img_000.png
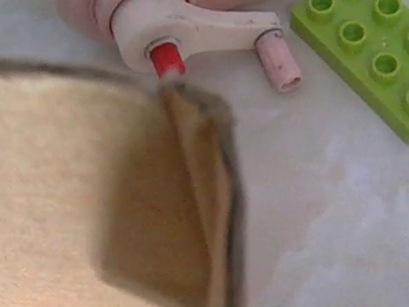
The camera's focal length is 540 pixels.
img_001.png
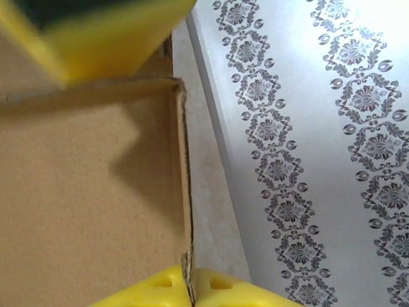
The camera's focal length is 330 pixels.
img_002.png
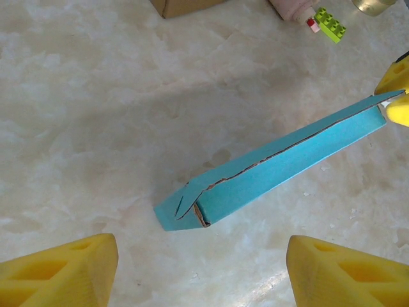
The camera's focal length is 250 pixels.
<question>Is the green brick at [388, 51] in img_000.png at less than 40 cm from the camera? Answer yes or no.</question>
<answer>Yes.</answer>
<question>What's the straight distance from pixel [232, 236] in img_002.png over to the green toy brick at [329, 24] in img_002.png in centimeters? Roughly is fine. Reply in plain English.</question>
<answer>A straight line from pixel [232, 236] in img_002.png to the green toy brick at [329, 24] in img_002.png would be 40 cm long.</answer>
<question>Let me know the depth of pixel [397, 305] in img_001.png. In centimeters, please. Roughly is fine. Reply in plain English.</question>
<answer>Relative to the camera, pixel [397, 305] in img_001.png sits at a depth of 40 cm.</answer>
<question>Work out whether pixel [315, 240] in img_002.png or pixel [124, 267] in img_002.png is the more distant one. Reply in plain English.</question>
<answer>Of pixel [315, 240] in img_002.png and pixel [124, 267] in img_002.png, the more distant from the viewpoint is pixel [124, 267] in img_002.png.</answer>
